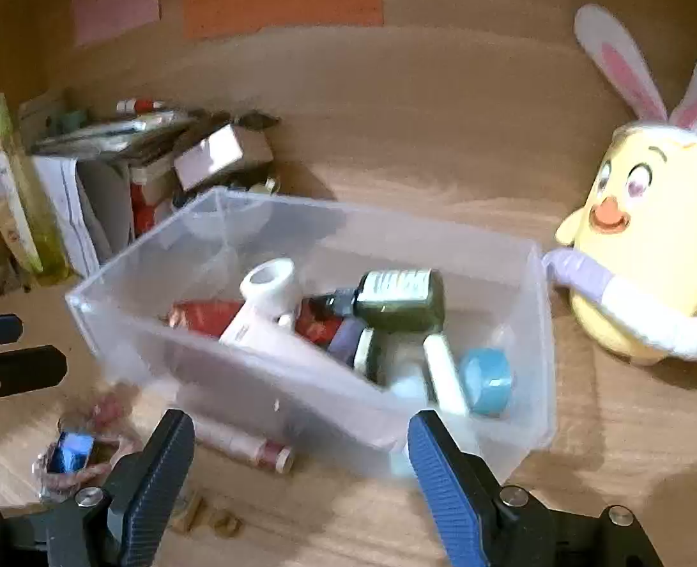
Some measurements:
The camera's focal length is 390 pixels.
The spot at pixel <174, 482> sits 3 in from the camera.
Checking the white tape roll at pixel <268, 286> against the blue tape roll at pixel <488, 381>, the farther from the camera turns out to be the white tape roll.
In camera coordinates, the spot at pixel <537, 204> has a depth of 14 in.
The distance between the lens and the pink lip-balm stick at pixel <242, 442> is 8 in.
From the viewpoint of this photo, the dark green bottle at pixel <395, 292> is 10 in away.
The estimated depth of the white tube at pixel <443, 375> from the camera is 9 in.
